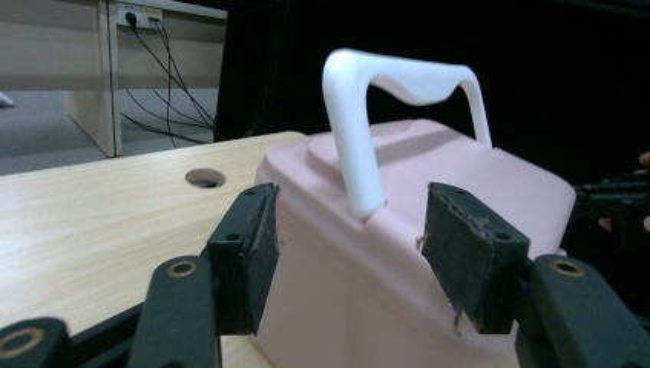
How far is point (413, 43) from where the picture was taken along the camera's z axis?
1.008 m

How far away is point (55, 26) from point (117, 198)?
1.208 meters

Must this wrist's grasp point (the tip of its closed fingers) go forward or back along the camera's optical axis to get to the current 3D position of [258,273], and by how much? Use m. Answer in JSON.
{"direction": "back", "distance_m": 0.033}

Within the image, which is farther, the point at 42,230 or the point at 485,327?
the point at 42,230

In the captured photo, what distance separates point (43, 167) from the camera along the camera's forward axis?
4.275ft

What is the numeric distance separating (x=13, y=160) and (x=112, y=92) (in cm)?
45.3

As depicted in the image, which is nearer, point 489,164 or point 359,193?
point 359,193

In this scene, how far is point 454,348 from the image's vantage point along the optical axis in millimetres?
127

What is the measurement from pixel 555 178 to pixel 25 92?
2431 millimetres

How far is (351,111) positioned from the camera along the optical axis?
0.146 m

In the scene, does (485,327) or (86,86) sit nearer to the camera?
(485,327)

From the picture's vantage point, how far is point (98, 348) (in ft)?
0.201

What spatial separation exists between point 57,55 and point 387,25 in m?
1.163

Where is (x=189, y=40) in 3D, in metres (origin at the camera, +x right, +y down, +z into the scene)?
(-0.593, -0.628, 1.447)

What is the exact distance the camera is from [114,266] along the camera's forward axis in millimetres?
272

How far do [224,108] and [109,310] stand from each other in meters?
1.291

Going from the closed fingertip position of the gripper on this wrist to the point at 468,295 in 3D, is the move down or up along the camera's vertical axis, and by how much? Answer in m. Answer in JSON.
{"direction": "down", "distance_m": 0.019}

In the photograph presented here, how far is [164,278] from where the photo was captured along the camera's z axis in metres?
0.065

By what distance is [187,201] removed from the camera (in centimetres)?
37.0

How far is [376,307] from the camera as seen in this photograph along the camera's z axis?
14.7cm

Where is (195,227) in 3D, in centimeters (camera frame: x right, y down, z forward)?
(-13.1, 4.4, 33.5)

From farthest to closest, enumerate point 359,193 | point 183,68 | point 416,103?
point 183,68, point 416,103, point 359,193

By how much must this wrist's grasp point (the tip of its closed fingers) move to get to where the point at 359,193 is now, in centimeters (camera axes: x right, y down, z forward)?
(0.6, -0.3, 3.6)

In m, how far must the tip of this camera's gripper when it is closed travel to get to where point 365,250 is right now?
0.040

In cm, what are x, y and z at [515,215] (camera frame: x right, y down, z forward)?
(10.7, 1.8, 18.6)

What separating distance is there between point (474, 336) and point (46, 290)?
11.10 inches

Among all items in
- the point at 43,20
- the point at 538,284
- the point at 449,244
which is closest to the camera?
the point at 538,284
